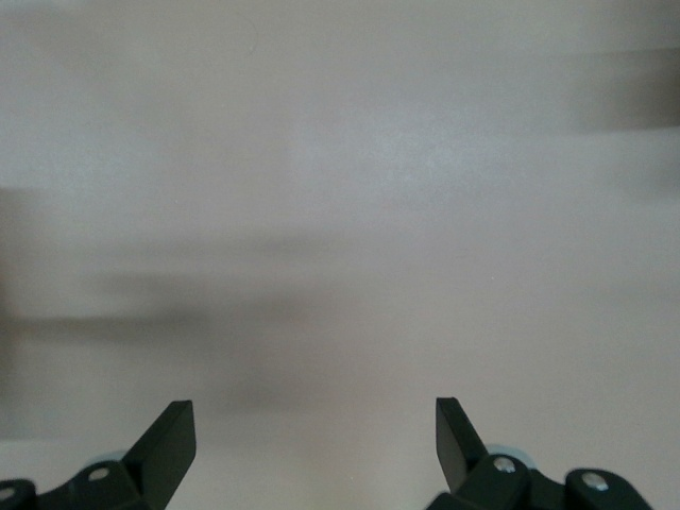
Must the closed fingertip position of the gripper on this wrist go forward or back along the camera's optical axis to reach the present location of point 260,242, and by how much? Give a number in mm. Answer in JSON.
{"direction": "forward", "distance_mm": 414}

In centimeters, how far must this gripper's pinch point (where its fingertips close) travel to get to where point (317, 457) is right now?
52.9

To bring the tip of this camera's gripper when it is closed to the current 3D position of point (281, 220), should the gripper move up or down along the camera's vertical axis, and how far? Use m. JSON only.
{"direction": "up", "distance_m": 0.110}

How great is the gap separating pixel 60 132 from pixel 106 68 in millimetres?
110

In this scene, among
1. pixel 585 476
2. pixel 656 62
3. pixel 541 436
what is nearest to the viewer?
pixel 585 476

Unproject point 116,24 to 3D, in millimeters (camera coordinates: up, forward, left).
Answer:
(305, 535, 297)

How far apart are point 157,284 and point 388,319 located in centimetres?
33.6

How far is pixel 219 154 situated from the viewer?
559mm

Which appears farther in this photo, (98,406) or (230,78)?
(98,406)

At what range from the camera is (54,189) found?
1.877ft

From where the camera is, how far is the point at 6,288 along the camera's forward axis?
59.7cm

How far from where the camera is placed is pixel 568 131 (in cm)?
54.4

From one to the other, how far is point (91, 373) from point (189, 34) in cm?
50.7

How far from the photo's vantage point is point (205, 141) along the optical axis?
1.827 feet

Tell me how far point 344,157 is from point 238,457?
480mm

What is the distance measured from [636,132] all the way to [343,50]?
0.404 m

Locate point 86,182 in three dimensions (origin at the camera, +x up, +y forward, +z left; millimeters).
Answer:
(104, 569, 358)

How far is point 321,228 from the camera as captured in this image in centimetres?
57.2

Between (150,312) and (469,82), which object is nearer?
(469,82)

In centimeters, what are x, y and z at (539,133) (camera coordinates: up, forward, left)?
(16.5, 54.5, -26.2)

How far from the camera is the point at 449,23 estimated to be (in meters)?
0.526

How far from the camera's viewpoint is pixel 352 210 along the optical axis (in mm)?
568

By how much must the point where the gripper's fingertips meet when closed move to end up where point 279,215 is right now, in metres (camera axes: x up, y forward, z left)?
(0.117, 0.407, 0.076)

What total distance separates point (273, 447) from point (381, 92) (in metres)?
0.541

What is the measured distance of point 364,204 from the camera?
22.27 inches

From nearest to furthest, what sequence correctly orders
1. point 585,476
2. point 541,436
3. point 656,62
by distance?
point 585,476, point 656,62, point 541,436

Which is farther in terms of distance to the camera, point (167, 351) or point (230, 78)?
point (167, 351)
